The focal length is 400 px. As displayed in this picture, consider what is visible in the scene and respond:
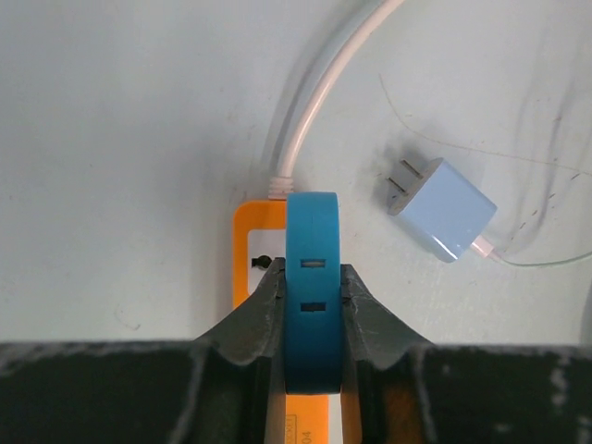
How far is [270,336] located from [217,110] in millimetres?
170

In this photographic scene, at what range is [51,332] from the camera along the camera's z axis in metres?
0.229

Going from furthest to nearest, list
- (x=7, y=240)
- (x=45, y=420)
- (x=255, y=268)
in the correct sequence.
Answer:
(x=7, y=240) > (x=255, y=268) > (x=45, y=420)

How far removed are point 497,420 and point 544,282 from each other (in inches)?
10.08

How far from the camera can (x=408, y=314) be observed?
0.237m

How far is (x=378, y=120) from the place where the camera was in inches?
8.99

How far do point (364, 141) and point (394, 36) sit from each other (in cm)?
6.2

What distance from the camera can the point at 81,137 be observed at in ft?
0.727

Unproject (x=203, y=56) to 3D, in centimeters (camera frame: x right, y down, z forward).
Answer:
(-5.0, -9.0, 22.1)

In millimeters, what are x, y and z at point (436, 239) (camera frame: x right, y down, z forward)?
(76, 9, 210)

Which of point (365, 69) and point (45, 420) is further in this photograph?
point (365, 69)

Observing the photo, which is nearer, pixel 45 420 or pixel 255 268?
pixel 45 420

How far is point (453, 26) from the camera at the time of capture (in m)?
0.226

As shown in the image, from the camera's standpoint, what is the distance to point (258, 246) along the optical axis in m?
0.200

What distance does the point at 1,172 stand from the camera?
22.1 cm

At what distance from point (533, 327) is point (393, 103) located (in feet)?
0.548

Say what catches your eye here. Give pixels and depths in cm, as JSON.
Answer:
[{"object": "slim orange plastic power strip", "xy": [252, 241], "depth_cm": 20.0}, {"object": "pale blue boxy charger", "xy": [446, 207], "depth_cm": 20.7}]

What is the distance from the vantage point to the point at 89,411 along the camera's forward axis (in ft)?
0.106
